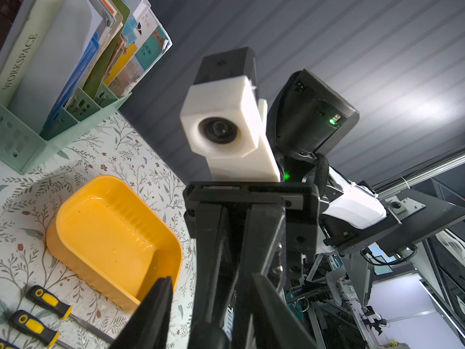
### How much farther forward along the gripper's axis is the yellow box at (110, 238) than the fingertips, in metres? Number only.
0.225

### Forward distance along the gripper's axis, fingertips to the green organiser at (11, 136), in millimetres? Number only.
210

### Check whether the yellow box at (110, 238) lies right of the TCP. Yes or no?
No

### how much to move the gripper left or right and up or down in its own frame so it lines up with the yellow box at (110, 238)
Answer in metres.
left 0.190 and down 0.187

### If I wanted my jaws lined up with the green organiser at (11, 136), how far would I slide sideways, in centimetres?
left 28.1

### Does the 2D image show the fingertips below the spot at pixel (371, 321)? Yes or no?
No

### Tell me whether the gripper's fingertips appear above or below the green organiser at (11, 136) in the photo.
Below

